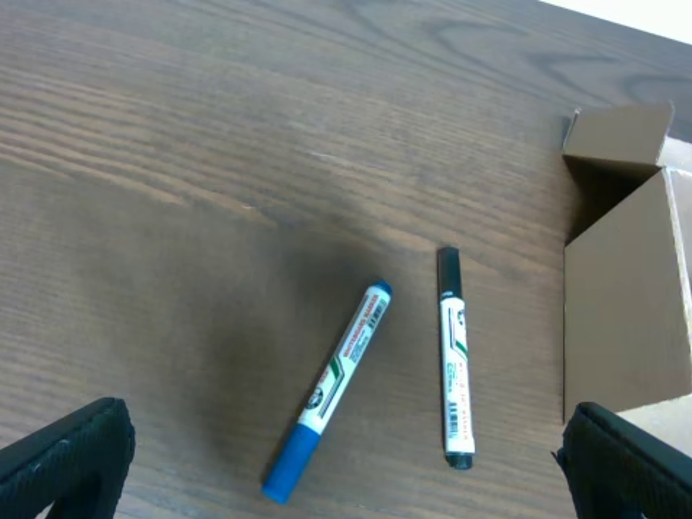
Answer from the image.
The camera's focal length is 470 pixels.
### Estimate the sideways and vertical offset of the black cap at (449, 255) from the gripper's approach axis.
7.2 cm to the right and 6.6 cm down

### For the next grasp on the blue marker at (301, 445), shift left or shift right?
left

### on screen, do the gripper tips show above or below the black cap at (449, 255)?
below

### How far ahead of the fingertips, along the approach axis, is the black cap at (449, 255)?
22.1 cm

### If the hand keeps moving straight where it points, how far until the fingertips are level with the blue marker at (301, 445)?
10.9 cm

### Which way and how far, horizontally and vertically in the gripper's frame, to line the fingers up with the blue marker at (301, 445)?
2.2 cm to the left and 12.5 cm down

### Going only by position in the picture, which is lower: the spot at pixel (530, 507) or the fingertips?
the spot at pixel (530, 507)

